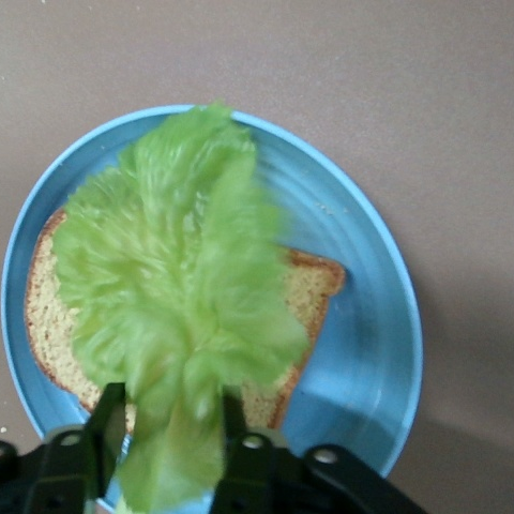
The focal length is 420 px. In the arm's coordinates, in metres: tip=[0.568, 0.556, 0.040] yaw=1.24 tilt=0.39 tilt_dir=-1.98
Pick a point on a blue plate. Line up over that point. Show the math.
Blue plate: pixel (369, 322)
Where the gripper would land: (173, 409)
Error right in the image ≈ 0.071 m
Error up in the image ≈ 0.033 m
Image right, in the arm's axes = (cos(yaw), sin(yaw)) = (cos(1.24), sin(1.24)) = (0.325, 0.946)
Image up, in the arm's axes = (-sin(yaw), cos(yaw)) = (-0.946, 0.325)
Move = error right × image right + error up × image up = 0.071 × (0.325, 0.946) + 0.033 × (-0.946, 0.325) = (-0.008, 0.078) m
Goal = tip + move = (0.568, 0.556) + (-0.008, 0.078) = (0.560, 0.634) m
Length of the move = √((-0.008)² + 0.078²) = 0.078 m
Already lined up (within 0.02 m)? 0.078 ≥ 0.02, so no
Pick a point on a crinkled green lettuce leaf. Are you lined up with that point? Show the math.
Crinkled green lettuce leaf: pixel (177, 280)
Where the gripper would land: (173, 409)
Error right in the image ≈ 0.003 m
Error up in the image ≈ 0.052 m
Image right, in the arm's axes = (cos(yaw), sin(yaw)) = (cos(1.24), sin(1.24)) = (0.325, 0.946)
Image up, in the arm's axes = (-sin(yaw), cos(yaw)) = (-0.946, 0.325)
Move = error right × image right + error up × image up = 0.003 × (0.325, 0.946) + 0.052 × (-0.946, 0.325) = (-0.048, 0.020) m
Goal = tip + move = (0.568, 0.556) + (-0.048, 0.020) = (0.520, 0.576) m
Length of the move = √((-0.048)² + 0.020²) = 0.052 m
Lined up (within 0.02 m)? 0.052 ≥ 0.02, so no
